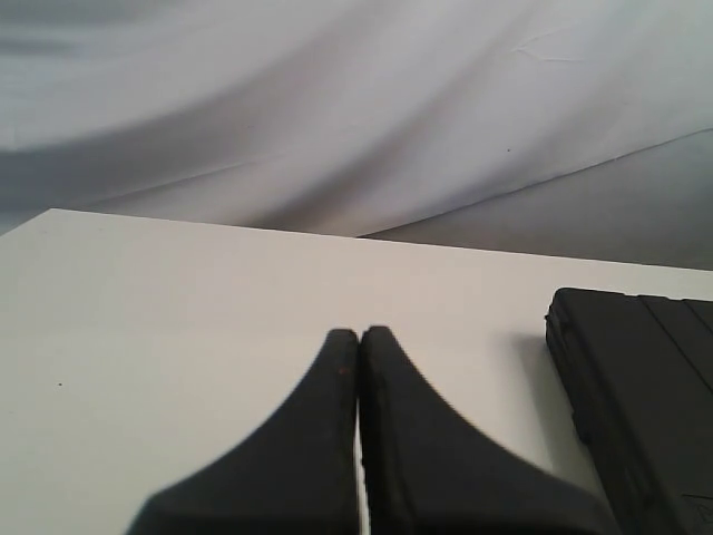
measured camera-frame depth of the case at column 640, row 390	0.36 meters
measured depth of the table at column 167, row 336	0.50 meters
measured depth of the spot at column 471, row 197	0.91 meters
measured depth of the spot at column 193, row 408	0.41 meters
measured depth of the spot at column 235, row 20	0.85 meters
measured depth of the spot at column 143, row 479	0.35 meters
